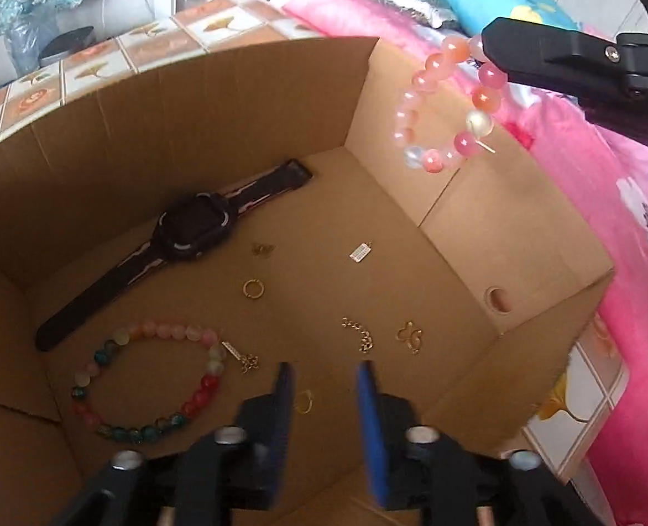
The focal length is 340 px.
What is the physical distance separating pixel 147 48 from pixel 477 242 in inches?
18.86

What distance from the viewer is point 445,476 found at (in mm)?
59

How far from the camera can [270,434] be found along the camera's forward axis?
0.256 ft

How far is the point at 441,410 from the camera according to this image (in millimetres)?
172

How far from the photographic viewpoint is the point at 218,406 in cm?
16.9

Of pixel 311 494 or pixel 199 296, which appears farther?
pixel 199 296

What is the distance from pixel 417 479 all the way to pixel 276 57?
0.217 meters

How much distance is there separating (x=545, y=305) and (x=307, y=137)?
0.706 ft

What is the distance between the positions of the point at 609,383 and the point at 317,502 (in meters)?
0.287

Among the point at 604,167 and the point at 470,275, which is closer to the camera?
the point at 470,275

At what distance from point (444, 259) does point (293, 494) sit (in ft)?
0.647

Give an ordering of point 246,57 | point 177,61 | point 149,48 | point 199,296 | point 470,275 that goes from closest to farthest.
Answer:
point 177,61, point 246,57, point 199,296, point 470,275, point 149,48

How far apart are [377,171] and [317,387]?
7.13 inches

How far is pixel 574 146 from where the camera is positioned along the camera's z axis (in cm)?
37.6

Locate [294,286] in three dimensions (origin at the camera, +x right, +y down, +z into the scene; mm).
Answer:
(-19, 15, 216)

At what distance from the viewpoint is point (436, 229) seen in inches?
9.90

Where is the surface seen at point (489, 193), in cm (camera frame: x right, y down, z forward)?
(10.5, -4.6, 19.6)

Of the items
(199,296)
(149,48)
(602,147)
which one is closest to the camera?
(199,296)

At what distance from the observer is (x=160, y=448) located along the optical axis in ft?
0.489

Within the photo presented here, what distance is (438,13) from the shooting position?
1.390 ft

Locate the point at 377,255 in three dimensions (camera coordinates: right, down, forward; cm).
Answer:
(3.9, -0.6, 24.2)

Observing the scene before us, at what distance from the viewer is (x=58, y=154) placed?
13.4cm

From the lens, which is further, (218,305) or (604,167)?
(604,167)
